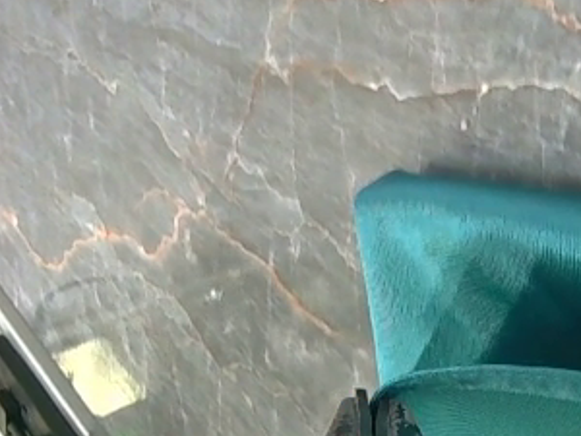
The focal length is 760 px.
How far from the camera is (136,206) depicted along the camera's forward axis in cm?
29.3

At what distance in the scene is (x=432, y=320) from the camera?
0.169m

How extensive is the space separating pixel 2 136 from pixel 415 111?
0.844 ft

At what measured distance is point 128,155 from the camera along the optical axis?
11.32 inches

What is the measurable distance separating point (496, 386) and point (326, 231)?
0.078m

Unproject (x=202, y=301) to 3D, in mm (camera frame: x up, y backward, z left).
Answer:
(-30, -275, 31)

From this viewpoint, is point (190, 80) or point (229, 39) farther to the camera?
point (190, 80)

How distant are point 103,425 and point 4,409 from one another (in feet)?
0.314

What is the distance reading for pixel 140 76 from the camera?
26.6 centimetres

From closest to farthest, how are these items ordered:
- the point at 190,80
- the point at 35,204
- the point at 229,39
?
the point at 229,39 → the point at 190,80 → the point at 35,204

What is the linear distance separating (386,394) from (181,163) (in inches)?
5.24

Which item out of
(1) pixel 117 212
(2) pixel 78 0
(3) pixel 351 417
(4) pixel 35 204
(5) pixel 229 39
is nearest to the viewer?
(3) pixel 351 417

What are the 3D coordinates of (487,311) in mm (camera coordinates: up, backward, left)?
(-20, -159, -42)

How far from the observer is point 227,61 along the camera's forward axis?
226mm

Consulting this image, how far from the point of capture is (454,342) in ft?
0.548

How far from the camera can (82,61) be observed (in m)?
0.294

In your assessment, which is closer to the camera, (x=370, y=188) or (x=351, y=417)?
(x=351, y=417)

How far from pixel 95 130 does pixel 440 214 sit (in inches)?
7.06

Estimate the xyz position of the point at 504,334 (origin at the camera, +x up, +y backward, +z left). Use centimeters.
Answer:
(-2.5, -15.8, -4.6)

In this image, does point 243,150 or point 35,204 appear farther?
point 35,204

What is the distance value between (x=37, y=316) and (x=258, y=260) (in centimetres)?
21.4

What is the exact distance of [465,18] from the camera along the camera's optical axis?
0.159 meters

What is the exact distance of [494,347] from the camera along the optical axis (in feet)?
0.527
